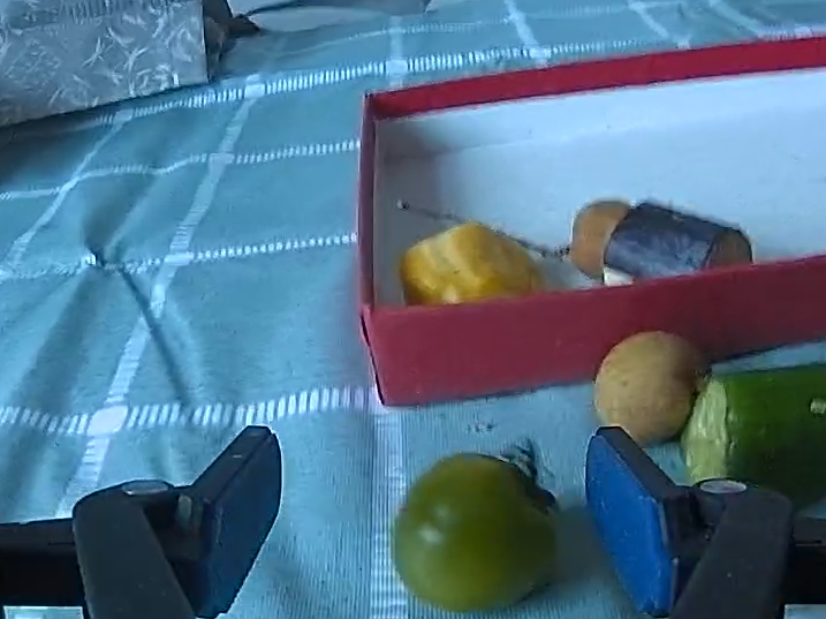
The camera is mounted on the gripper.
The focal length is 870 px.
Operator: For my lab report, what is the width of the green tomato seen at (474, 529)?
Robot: approx. 34 mm
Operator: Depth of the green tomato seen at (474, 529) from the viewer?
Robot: approx. 167 mm
